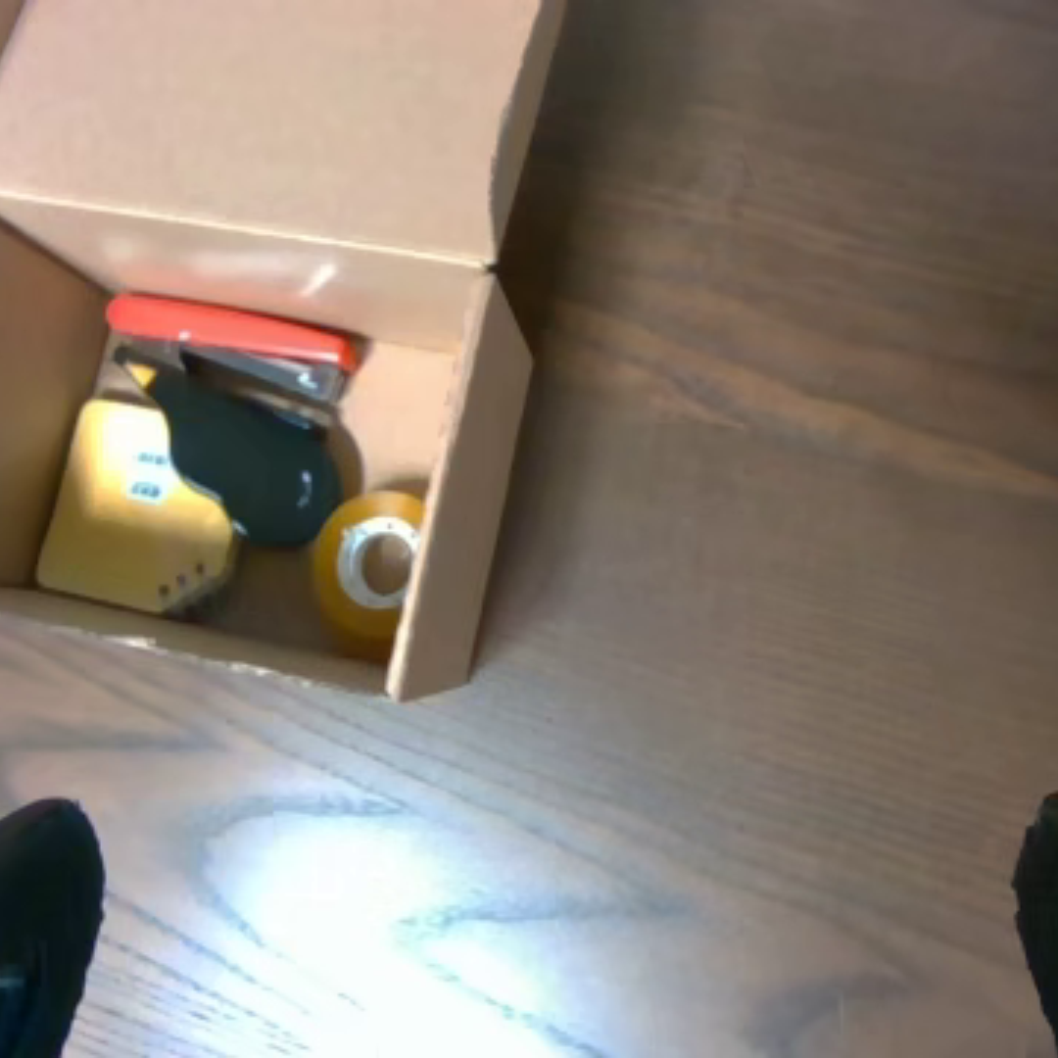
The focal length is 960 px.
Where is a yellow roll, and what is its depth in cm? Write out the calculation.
Location: (383, 515)
Edge pixels: (345, 640), (374, 496)
Size in the image = sqrt((374 - 345)^2 + (640 - 496)^2) = 147 px
True size: about 5.6 cm
Distance from the camera = focal length * true size / size in the image = 960 * 5.6 / 147 = 36.6 cm
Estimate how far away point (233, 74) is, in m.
0.31
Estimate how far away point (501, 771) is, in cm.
37.0
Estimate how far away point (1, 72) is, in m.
0.32
